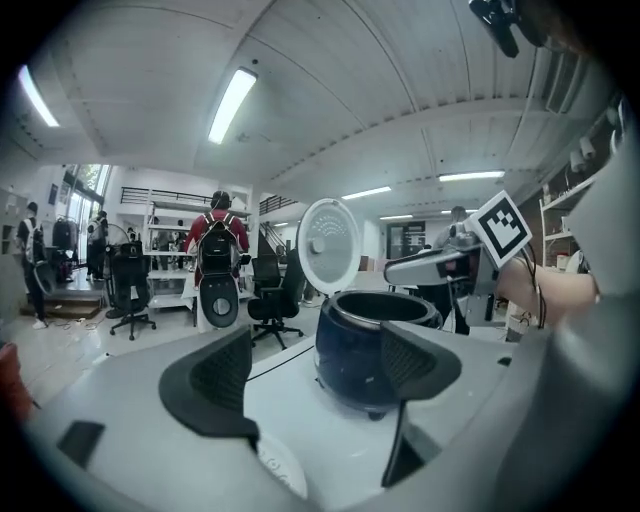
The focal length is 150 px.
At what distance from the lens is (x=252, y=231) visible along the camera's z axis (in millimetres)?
3244

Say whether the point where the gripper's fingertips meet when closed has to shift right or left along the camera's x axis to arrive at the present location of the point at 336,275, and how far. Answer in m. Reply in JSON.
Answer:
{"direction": "right", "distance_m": 0.044}

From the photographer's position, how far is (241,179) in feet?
10.053

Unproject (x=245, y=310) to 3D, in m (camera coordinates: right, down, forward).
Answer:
(-1.303, 1.016, 2.449)

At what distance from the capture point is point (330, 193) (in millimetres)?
4352

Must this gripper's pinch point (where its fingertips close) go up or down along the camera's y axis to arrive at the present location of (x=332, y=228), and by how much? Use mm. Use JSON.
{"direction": "up", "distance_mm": 127}

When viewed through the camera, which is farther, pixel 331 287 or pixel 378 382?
pixel 331 287

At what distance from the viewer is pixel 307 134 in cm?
199.7

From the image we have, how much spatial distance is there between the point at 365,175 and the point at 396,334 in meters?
3.797

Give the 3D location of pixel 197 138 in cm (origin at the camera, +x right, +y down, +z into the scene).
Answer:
(-181.5, -172.9, 156.2)

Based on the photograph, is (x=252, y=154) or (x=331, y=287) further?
(x=252, y=154)

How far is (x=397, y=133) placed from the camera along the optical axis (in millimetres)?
1756

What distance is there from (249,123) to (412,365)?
8.770 ft

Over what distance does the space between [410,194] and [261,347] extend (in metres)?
4.996

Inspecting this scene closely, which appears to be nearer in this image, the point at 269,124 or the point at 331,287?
the point at 331,287

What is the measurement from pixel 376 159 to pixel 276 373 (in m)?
3.299

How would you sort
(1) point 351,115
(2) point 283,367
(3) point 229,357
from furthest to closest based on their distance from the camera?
(1) point 351,115, (2) point 283,367, (3) point 229,357

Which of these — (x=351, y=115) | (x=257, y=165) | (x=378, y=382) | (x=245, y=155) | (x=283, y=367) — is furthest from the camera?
(x=257, y=165)

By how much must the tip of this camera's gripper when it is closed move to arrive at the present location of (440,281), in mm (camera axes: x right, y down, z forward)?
(137, -20, 40)

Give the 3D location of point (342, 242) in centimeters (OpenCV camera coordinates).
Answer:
(7.5, -3.5, 47.0)

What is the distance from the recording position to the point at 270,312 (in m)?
1.541

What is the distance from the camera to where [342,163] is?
278.6cm

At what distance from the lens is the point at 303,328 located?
81.94 inches

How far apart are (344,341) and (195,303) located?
91.54 inches

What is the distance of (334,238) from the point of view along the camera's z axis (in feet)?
1.446

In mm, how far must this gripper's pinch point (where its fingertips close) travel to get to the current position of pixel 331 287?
301

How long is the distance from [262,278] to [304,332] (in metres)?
1.021
